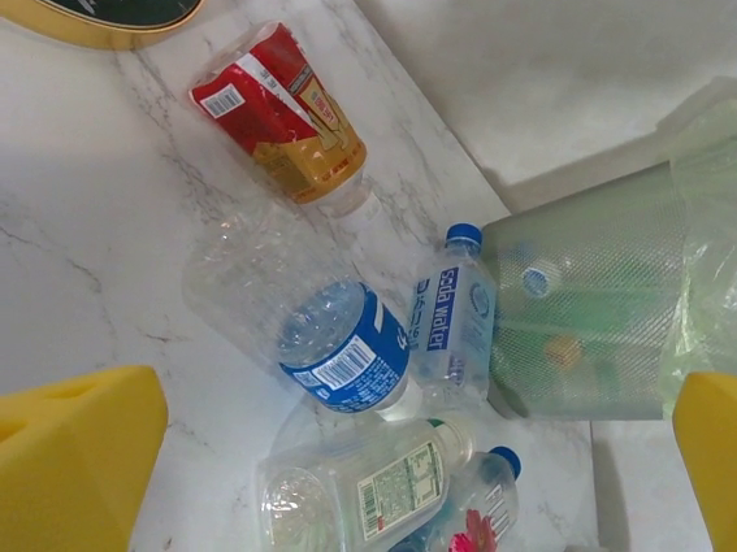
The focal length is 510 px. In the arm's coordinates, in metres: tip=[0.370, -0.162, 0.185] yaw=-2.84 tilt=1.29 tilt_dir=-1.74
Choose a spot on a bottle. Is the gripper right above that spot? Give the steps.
Bottle: pixel (351, 492)
Where the gripper would land: (7, 447)
Error right in the picture ≈ 0.119 m
Error up in the picture ≈ -0.010 m
Picture right, in the arm's axes = (cos(yaw), sin(yaw)) = (cos(-2.84), sin(-2.84)) = (-0.955, -0.297)
Picture up, in the arm's axes = (-sin(yaw), cos(yaw)) = (0.297, -0.955)
Move = error right × picture right + error up × picture up = 0.119 × (-0.955, -0.297) + (-0.010) × (0.297, -0.955) = (-0.117, -0.026) m
Target = tip + move = (0.370, -0.162) + (-0.117, -0.026) = (0.253, -0.188) m
Distance to move = √((-0.117)² + (-0.026)²) = 0.120 m
Lined up (within 0.02 m)? 0.120 ≥ 0.02, so no
